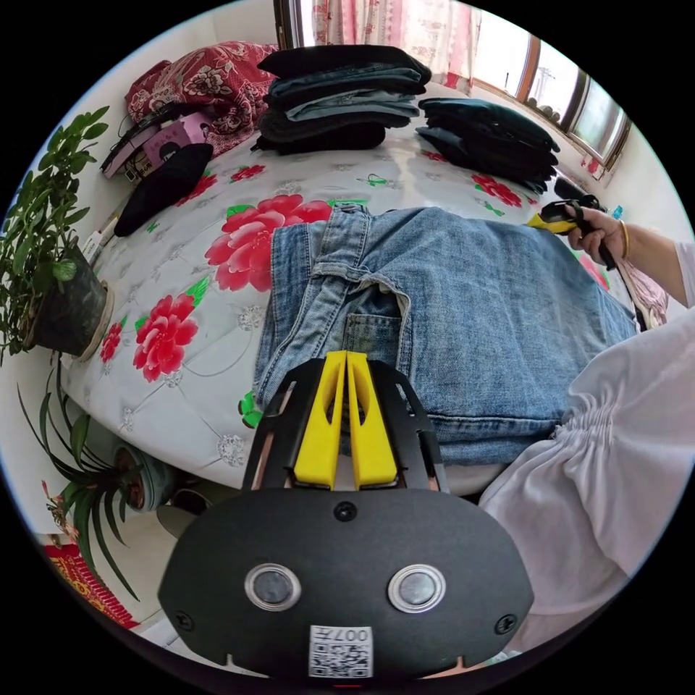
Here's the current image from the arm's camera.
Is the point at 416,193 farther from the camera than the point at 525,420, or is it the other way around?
point at 416,193
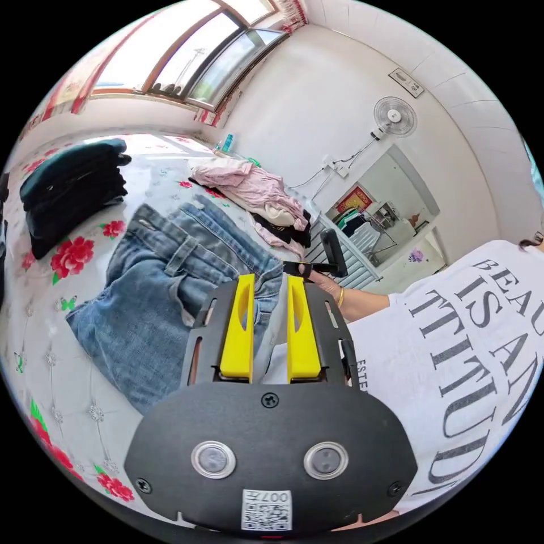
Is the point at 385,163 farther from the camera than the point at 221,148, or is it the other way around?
point at 221,148
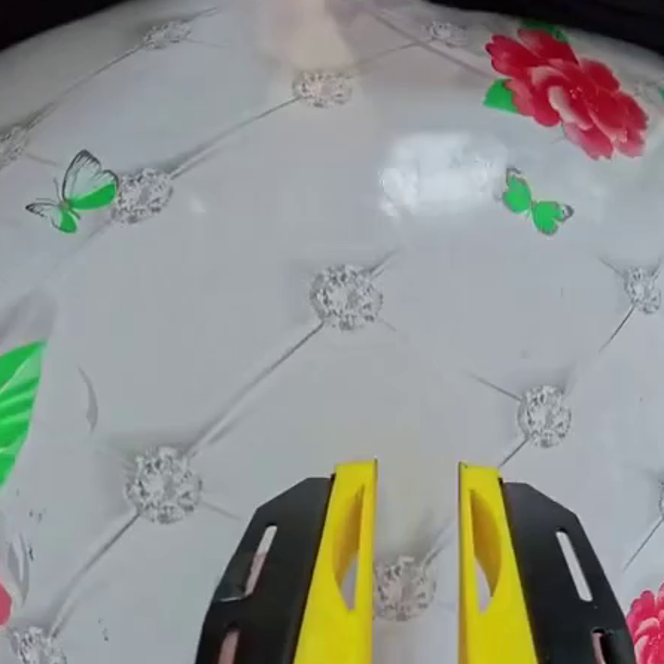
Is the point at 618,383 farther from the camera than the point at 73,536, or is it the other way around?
point at 618,383
